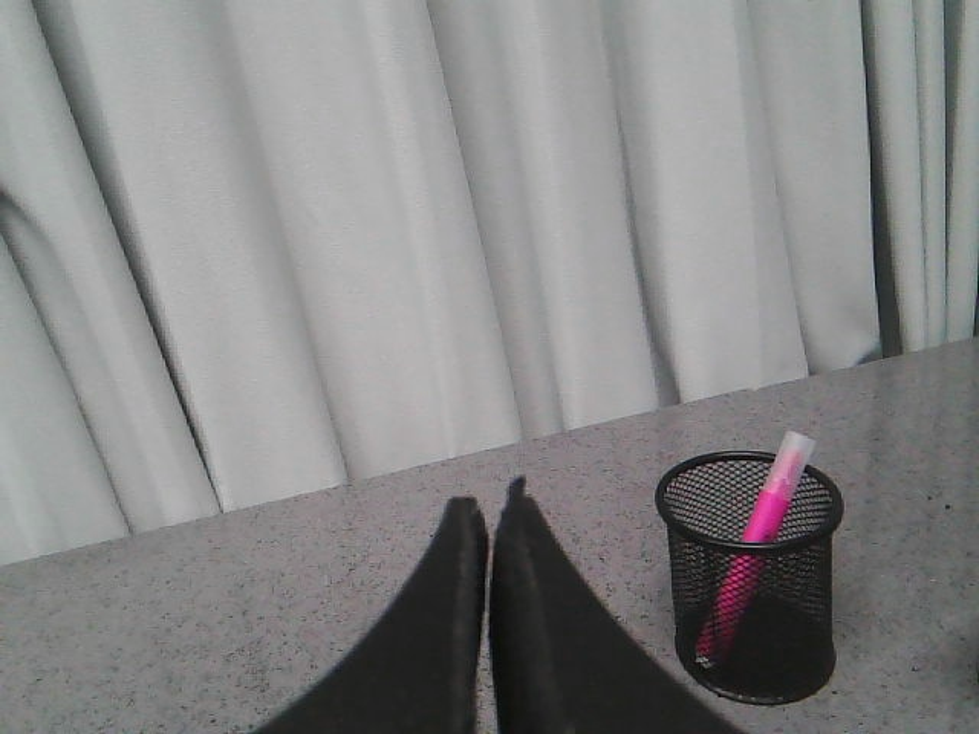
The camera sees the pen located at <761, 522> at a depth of 39.0 centimetres.
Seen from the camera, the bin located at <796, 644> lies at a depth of 37.4 centimetres.
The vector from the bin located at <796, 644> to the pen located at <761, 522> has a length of 5.9 centimetres.
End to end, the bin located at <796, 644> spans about 12.6 centimetres.
